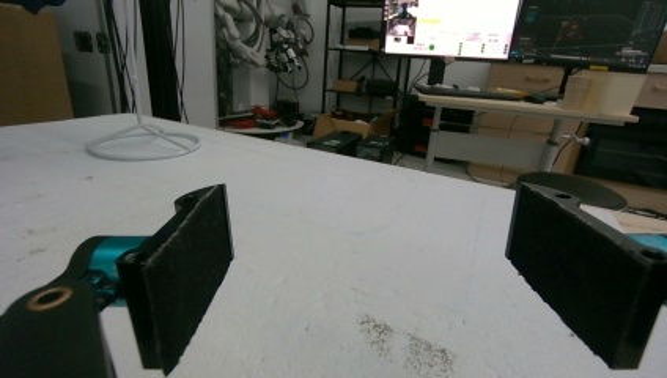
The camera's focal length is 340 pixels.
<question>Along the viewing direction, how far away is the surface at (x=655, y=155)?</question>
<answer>215.9 centimeters</answer>
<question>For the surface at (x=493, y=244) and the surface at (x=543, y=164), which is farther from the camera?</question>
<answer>The surface at (x=543, y=164)</answer>
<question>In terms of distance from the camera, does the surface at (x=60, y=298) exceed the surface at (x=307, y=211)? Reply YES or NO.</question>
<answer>NO</answer>
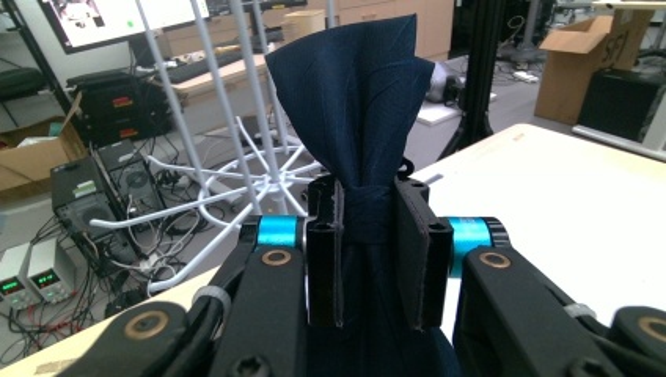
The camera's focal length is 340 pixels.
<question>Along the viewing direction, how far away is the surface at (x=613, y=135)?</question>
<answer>184.3 centimeters</answer>
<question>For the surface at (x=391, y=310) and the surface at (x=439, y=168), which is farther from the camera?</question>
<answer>The surface at (x=439, y=168)</answer>
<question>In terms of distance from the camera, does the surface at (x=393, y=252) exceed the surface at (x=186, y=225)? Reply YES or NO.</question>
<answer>NO</answer>
